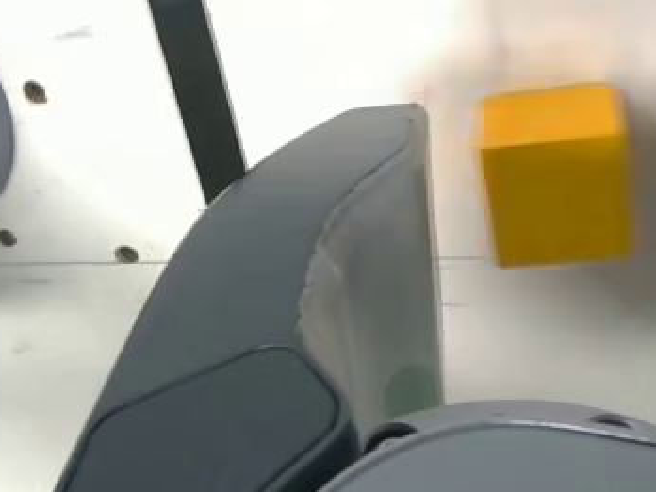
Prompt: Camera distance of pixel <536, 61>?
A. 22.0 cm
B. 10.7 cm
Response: A

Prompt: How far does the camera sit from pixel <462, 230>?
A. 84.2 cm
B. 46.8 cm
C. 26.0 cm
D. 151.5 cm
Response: C

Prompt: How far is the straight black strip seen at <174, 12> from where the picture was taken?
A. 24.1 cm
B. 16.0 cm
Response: A

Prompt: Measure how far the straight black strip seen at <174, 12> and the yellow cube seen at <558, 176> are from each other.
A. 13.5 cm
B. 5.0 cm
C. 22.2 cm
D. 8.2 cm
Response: A

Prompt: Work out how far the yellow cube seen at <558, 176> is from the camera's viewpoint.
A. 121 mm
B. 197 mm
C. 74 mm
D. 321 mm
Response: B

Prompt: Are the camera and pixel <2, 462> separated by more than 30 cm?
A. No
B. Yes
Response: B

